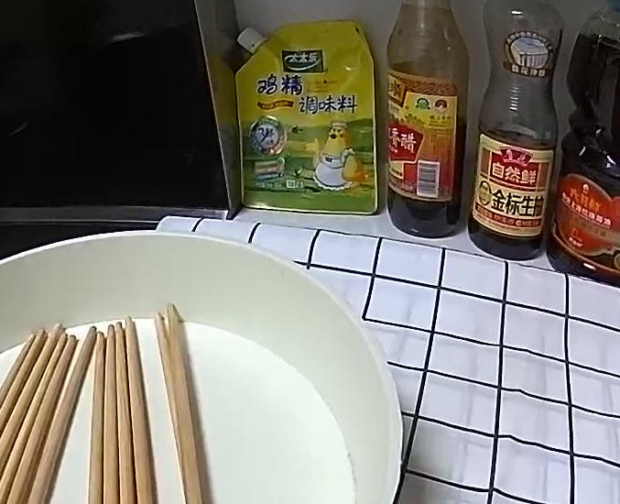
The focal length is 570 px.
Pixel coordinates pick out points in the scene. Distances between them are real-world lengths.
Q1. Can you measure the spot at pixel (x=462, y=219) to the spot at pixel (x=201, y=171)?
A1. 0.236 metres

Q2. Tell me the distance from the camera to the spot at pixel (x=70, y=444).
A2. 0.249 metres

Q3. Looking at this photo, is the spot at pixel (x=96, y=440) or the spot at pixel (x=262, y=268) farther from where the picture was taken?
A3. the spot at pixel (x=262, y=268)

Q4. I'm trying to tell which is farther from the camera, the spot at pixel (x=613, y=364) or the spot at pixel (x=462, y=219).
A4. the spot at pixel (x=462, y=219)

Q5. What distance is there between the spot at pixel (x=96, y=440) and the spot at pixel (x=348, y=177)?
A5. 0.332 metres

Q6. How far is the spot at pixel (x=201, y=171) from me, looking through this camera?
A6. 0.498 metres

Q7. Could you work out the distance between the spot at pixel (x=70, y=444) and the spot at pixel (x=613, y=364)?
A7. 0.343 metres

